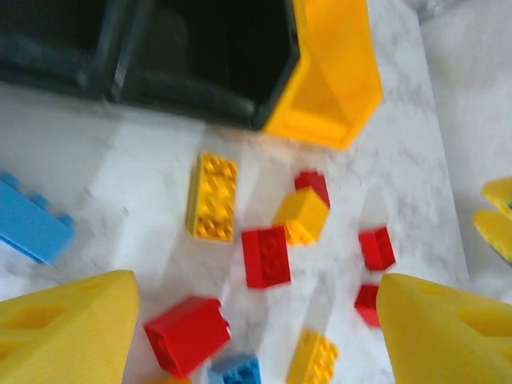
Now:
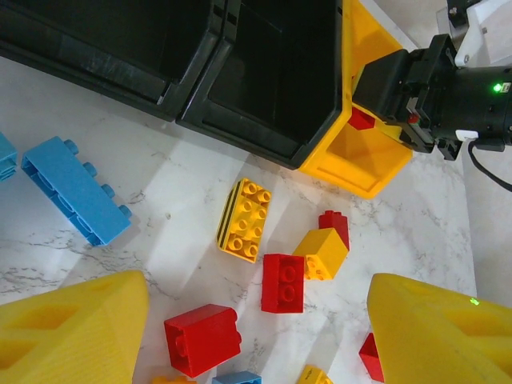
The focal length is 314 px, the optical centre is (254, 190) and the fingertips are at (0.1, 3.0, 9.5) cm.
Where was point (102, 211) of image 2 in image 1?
[37, 228]
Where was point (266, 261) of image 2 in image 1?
[245, 238]
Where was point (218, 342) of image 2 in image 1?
[204, 334]
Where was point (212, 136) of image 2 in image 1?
[154, 109]
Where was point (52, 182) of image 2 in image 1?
out of view
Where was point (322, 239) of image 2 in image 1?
[301, 202]
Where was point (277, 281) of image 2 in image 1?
[259, 256]
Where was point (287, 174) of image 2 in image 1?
[252, 139]
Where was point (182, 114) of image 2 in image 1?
[111, 89]
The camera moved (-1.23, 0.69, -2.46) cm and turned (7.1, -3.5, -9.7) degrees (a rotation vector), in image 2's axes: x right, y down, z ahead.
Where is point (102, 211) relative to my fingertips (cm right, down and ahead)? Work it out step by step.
In image 1: (37, 228)
Lens distortion: small
Without the rotation = (37, 228) rotated by (-7.1, 3.5, 9.7) degrees = (55, 231)
Parallax in x = 55 − 102 = -47 px
Pixels from centre = 55 − 254 = -199 px
Depth = (focal length × move right − pixels from centre × move ahead) ÷ parallax = (314 × (-1.23) − (-199) × (-2.46)) ÷ (-47) = (-386.22 − 489.54) ÷ (-47) = -875.76 ÷ (-47) = 18.6 cm
Right of the camera = (x − centre x) × depth ÷ focal length = (102 − 254) × 18.6 ÷ 314 = -9.0 cm
Down from the camera = (y − centre y) × depth ÷ focal length = (211 − 190) × 18.6 ÷ 314 = 1.2 cm
From the fingertips = (right, down, depth) − fingertips = (-9.0, 1.2, 18.6) − (0.1, 3.0, 9.5) = (-9.1, -1.8, 9.1) cm
If I closed now, would that point be between the fingertips? no
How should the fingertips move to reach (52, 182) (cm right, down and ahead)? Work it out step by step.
In image 1: out of view, so can't triangulate
Depth ≈ 16.4 cm
Right of the camera ≈ -10.7 cm
Down from the camera ≈ -0.5 cm
From the fingertips = (right, down, depth) − fingertips = (-10.7, -0.5, 16.4) − (0.1, 3.0, 9.5) = (-10.8, -3.5, 6.9) cm
If I closed now, would that point be between the fingertips? no
